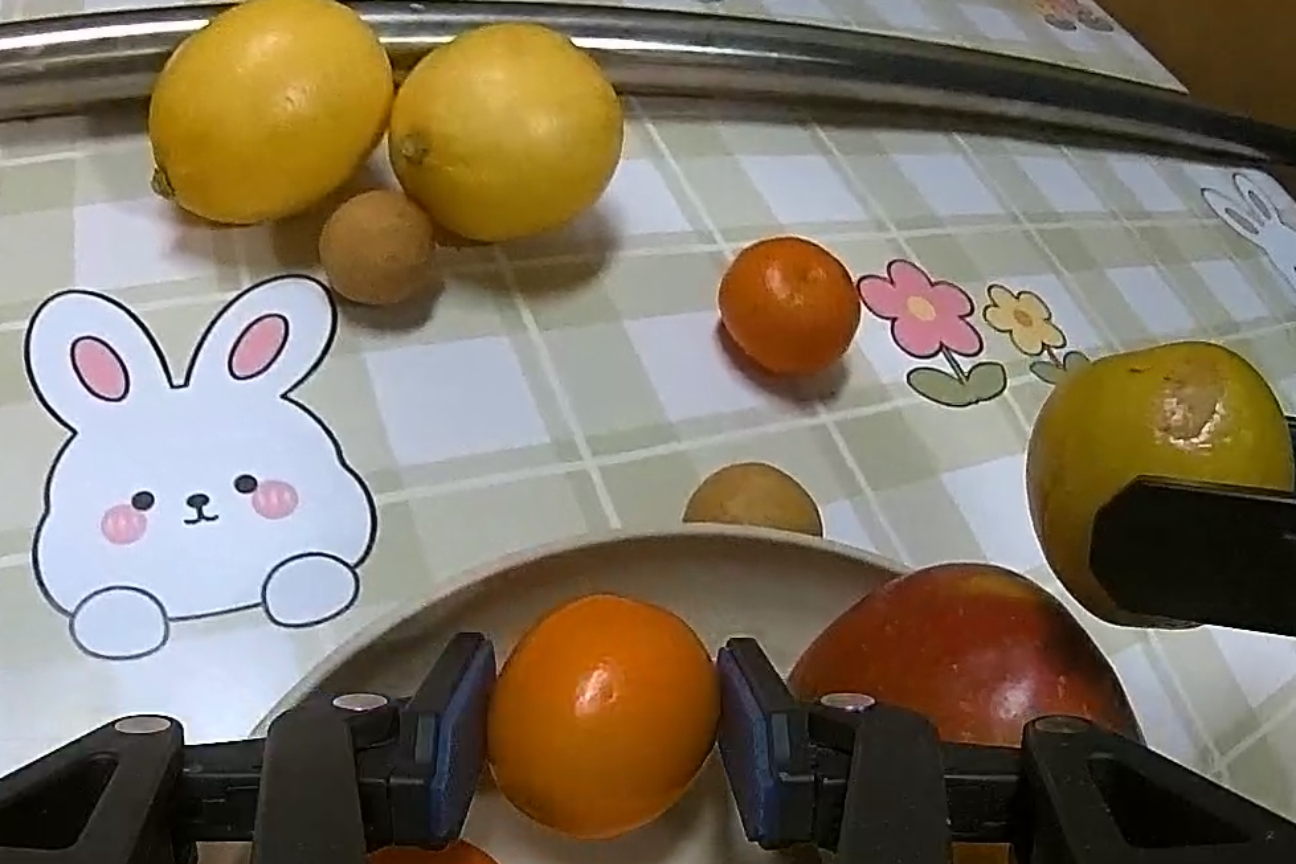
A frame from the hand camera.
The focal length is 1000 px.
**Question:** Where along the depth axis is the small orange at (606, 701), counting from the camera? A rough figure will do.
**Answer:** around 130 millimeters

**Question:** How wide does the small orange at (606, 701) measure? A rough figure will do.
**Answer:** around 31 millimeters

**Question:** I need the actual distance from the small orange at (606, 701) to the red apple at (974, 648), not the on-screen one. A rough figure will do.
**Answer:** around 59 millimeters

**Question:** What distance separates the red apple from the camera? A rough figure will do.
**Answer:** around 143 millimeters

